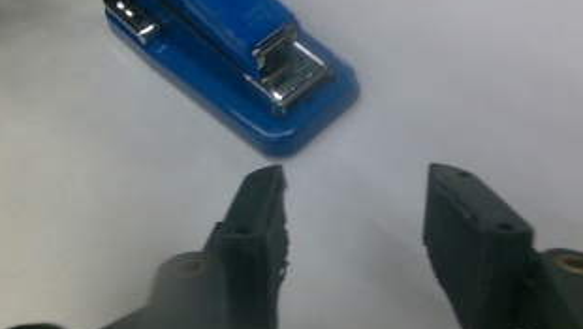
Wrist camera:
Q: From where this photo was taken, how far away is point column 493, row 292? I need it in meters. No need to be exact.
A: 0.07
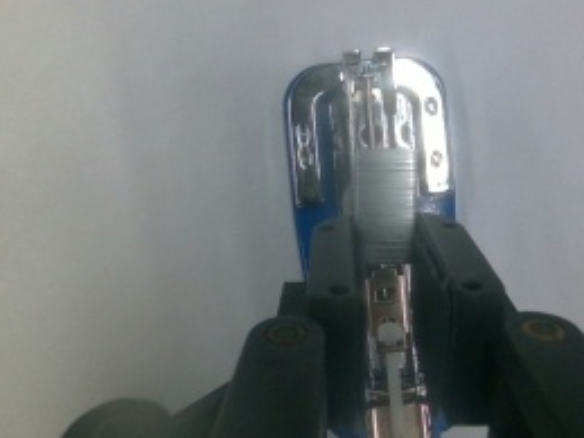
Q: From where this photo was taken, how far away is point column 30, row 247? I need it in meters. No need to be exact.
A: 0.19
